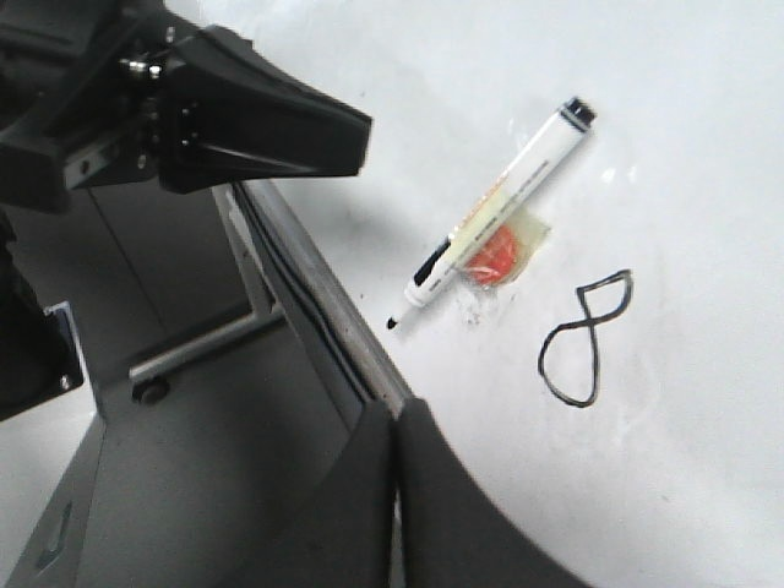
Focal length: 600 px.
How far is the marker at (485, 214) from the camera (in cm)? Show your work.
Real size ≈ 1.4 cm
Opposite edges: (475, 206), (499, 227)
Apparent size = √((499 − 475)² + (227 − 206)²) = 32 px
Distance = focal length × real size ÷ apparent size = 600 × 1.4 ÷ 32 = 26.2 cm
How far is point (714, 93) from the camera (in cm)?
22.4
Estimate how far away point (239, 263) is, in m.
1.227
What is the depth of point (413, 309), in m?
0.325
